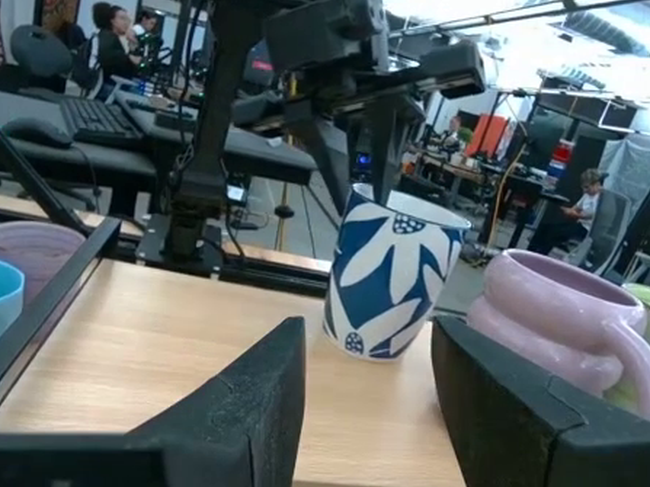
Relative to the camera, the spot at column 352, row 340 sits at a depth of 33 cm.
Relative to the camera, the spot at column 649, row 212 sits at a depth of 314 cm.
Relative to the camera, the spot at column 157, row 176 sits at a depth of 98 cm.
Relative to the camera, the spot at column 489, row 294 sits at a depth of 26 cm.
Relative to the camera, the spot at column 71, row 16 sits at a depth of 347 cm.
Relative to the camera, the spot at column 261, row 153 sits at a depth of 109 cm.
